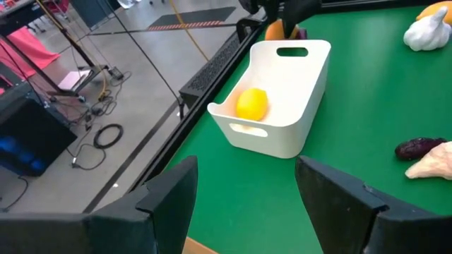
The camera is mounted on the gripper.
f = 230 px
After applying np.flipud to the image, which would appear lower, the garlic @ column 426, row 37 or the eggplant? -> the garlic
With pixel x increasing to the right, is the image centre's x minus the garlic's x-coordinate positive or negative? -> negative
Scanning the photo from top to bottom, do you reach the garlic after the eggplant? -> no
If the picture stays fixed, which way must the frame move to put the eggplant in the centre, left or right? -> right
